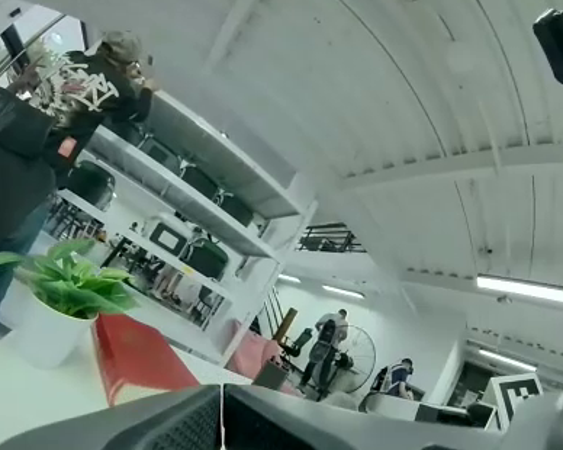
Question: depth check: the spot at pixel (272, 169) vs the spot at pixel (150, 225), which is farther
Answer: The spot at pixel (272, 169)

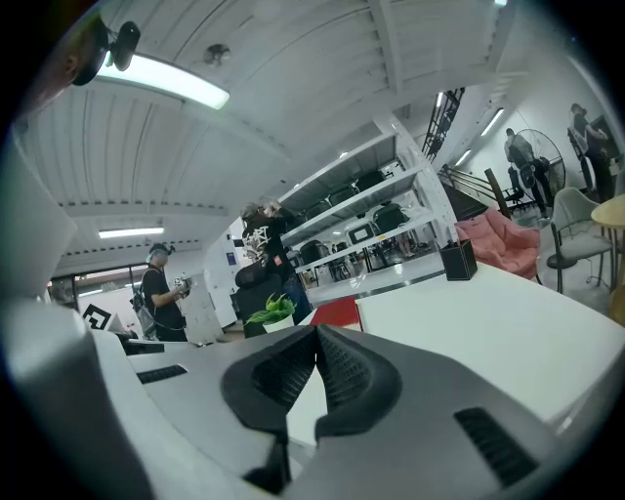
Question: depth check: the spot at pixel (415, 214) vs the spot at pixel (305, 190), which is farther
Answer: The spot at pixel (305, 190)

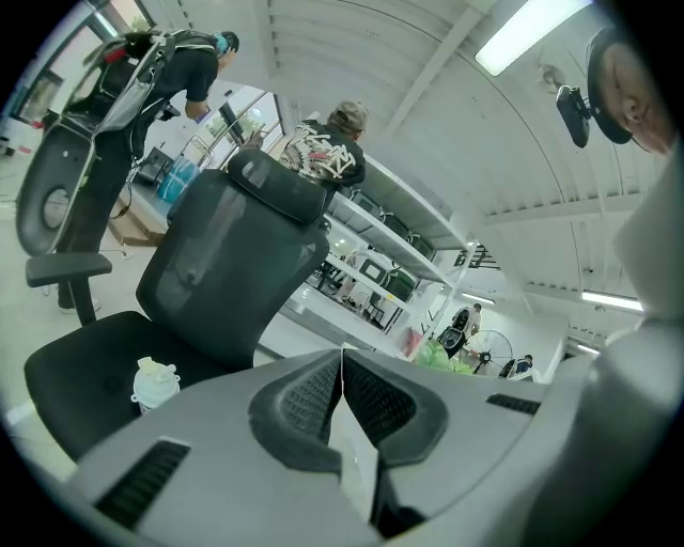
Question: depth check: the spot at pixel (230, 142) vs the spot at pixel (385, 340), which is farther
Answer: The spot at pixel (230, 142)

